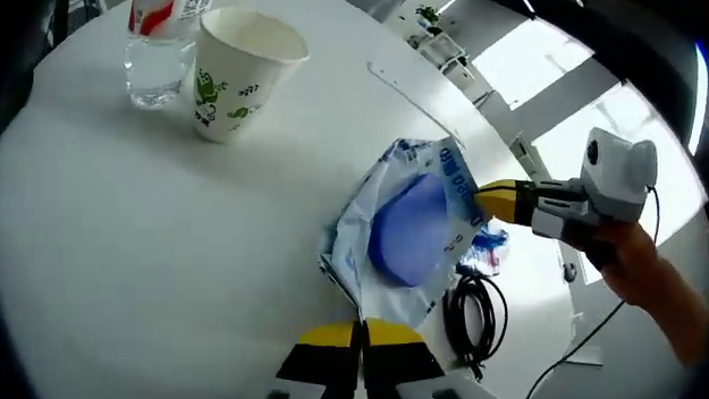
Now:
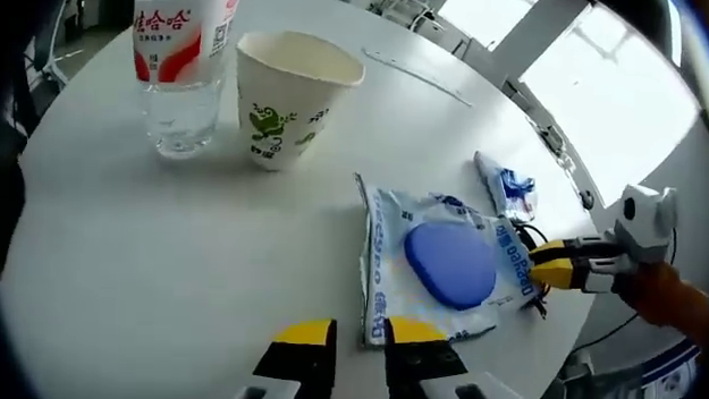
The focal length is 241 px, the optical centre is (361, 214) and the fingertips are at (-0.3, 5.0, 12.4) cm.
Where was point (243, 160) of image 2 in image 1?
[190, 124]
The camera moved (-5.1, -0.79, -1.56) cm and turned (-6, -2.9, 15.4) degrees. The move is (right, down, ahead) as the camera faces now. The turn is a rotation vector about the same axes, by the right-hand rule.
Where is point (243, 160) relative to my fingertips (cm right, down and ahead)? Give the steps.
In image 1: (190, 124)
Lens distortion: too large to triangulate
Depth ≈ 15.0 cm
Right of the camera ≈ -8.2 cm
Down from the camera ≈ -3.8 cm
From the fingertips = (right, down, depth) - fingertips = (-8.2, -3.8, 15.0) - (-0.3, 5.0, 12.4) = (-7.9, -8.8, 2.6) cm
Would closing now pinch that exact spot? no
